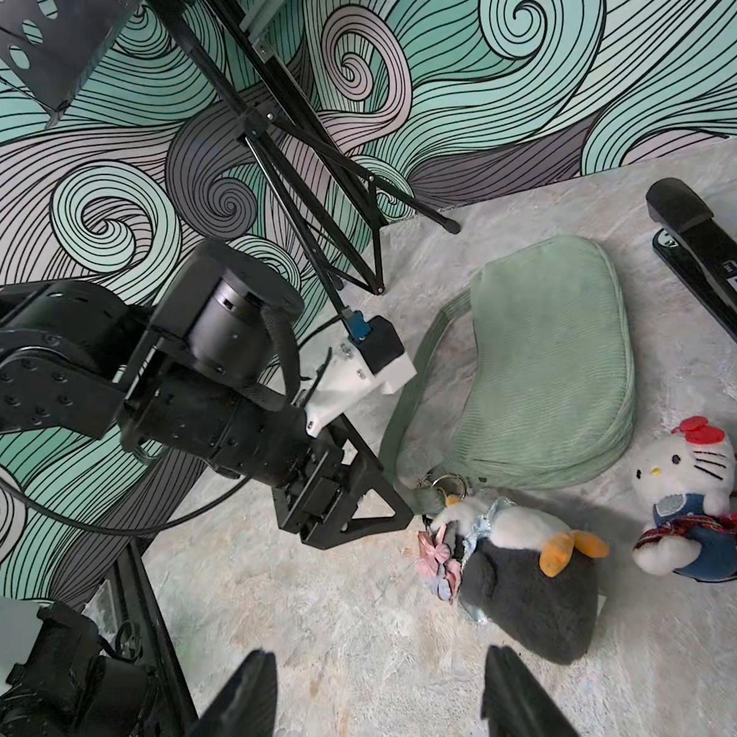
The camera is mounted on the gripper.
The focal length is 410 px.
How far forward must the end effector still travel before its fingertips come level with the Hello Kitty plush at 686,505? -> approx. 11.2 centimeters
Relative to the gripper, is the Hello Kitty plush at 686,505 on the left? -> no
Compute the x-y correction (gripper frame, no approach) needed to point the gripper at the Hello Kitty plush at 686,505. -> right by 17.3 centimeters / down by 8.1 centimeters
